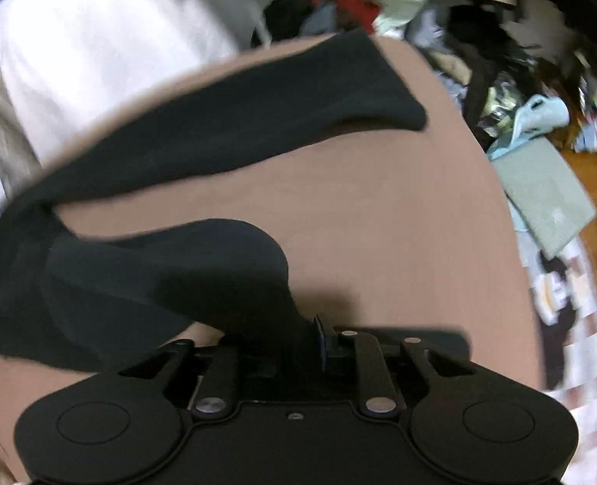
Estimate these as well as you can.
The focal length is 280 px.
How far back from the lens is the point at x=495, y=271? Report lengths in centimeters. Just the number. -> 20.9
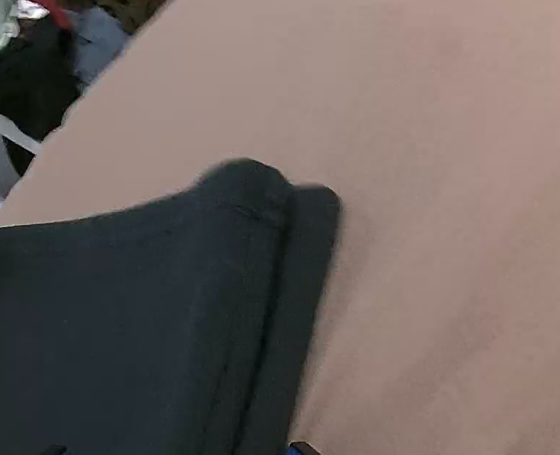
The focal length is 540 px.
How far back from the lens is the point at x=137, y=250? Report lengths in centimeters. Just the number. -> 19.7
